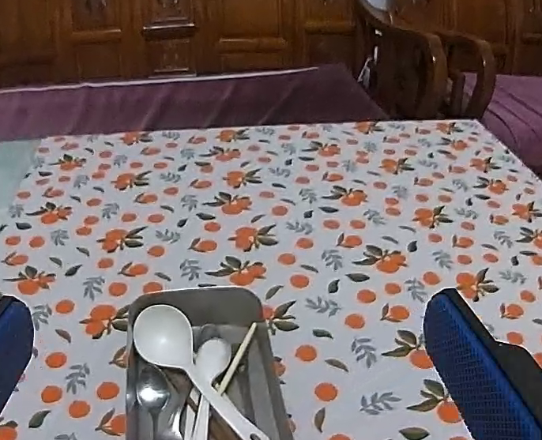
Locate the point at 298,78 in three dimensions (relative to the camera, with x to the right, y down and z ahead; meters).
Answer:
(0.082, -0.406, 1.362)

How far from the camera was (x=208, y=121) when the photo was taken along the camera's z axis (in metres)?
1.142

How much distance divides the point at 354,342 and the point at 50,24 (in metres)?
1.305

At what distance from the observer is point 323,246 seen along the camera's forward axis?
0.597 meters

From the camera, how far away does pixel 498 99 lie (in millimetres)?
1260

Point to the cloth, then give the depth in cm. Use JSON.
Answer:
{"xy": [389, 256], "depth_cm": 58.5}

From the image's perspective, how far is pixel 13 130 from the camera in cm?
106.6

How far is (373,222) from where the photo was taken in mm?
641

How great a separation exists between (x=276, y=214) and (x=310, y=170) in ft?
0.429

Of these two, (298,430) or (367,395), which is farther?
(367,395)

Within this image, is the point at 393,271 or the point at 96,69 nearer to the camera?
the point at 393,271

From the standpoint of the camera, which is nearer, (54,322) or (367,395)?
(367,395)

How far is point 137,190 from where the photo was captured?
0.680m

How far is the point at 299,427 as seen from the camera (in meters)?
0.396

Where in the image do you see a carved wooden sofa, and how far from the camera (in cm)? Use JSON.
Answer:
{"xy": [89, 19], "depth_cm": 129.2}

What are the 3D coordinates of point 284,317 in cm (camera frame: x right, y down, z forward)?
(1.5, 10.2, 50.2)

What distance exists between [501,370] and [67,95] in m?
1.365

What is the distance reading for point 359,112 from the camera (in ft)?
3.928

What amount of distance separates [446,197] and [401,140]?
0.182m
